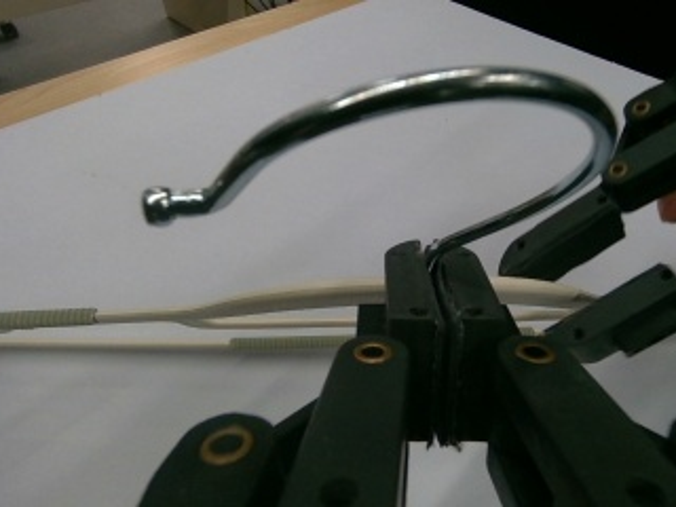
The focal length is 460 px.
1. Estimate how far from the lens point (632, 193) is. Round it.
The depth is 14 centimetres.
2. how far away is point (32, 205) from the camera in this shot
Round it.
I'd estimate 31 centimetres.
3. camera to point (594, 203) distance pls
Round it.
14 centimetres from the camera.
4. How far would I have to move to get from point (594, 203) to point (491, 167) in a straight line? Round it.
Approximately 20 centimetres.
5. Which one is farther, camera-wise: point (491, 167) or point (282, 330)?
Point (491, 167), it's more distant.
